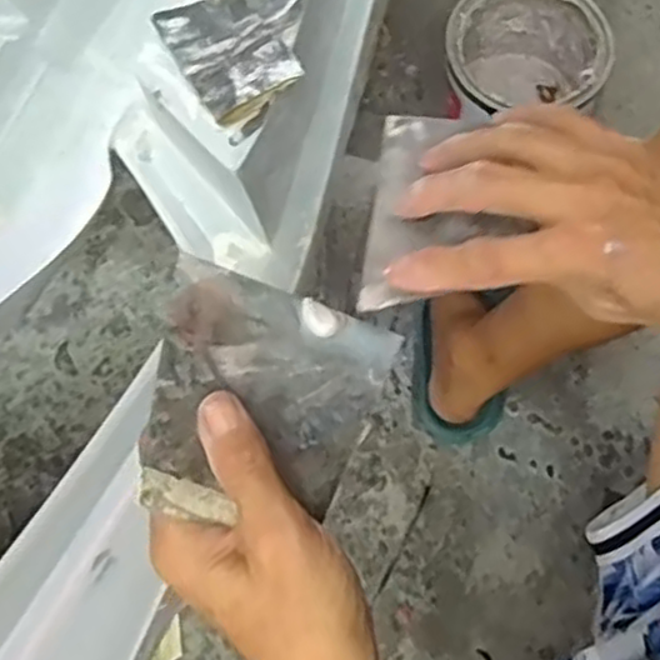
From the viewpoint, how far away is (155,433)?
32.6cm

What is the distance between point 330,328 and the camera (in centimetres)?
35.9

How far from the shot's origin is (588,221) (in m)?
0.296

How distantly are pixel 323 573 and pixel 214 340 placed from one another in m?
0.101

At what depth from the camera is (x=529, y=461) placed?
32.56 inches

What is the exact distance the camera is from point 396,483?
83.8cm

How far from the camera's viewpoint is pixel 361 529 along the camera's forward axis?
83.3 centimetres

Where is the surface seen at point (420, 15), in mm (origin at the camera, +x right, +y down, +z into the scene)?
(114, -393, 935)

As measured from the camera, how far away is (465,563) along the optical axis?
32.18 inches

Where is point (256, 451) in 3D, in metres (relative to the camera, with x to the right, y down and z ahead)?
(-0.026, 0.045, 0.327)

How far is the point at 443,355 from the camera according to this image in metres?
0.765

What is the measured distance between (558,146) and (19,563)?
0.305 m

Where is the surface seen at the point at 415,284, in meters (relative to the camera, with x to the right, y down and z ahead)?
(0.037, -0.020, 0.332)

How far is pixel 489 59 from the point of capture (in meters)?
0.864
